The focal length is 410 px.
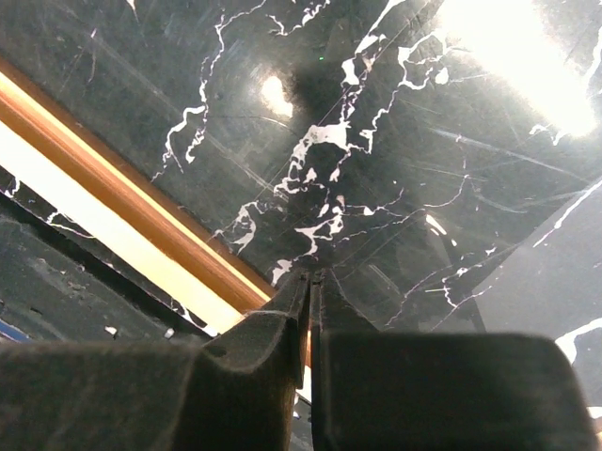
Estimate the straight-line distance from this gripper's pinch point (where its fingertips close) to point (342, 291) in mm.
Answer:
23

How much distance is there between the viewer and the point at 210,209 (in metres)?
0.158

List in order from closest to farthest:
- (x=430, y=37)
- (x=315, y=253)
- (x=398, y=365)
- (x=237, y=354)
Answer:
(x=398, y=365) → (x=237, y=354) → (x=430, y=37) → (x=315, y=253)

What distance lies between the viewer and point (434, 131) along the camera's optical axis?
131 mm

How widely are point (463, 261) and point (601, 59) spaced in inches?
3.08

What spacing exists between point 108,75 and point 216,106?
0.037 m

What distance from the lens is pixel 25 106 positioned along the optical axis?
14.1 centimetres

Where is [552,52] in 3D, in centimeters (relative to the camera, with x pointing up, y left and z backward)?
(5.1, -7.4, -11.4)

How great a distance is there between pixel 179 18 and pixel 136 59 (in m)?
0.020

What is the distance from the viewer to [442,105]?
0.416ft

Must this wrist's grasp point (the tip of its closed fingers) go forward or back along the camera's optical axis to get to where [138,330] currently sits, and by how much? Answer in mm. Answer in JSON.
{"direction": "forward", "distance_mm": 48}

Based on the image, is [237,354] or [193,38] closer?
[237,354]

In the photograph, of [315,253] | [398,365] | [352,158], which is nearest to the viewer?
[398,365]

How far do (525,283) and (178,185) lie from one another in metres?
0.138

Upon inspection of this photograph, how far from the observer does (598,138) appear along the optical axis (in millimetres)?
123

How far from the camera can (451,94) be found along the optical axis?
0.409ft

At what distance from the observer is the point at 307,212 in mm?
152

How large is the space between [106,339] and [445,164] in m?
0.176

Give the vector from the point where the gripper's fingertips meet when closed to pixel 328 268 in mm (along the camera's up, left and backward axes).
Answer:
(2, -8, -13)

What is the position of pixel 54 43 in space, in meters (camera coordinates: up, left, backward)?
(0.059, 0.080, -0.137)

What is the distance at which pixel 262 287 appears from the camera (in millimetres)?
167

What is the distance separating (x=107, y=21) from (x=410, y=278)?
13.6 cm

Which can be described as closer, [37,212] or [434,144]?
[434,144]

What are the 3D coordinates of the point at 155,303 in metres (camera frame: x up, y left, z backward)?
(-0.035, 0.065, -0.189)

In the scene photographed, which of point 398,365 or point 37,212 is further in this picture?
point 37,212

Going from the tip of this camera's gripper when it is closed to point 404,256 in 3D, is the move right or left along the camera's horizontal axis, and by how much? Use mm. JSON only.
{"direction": "right", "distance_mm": 37}

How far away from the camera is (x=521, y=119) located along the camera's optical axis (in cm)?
12.5
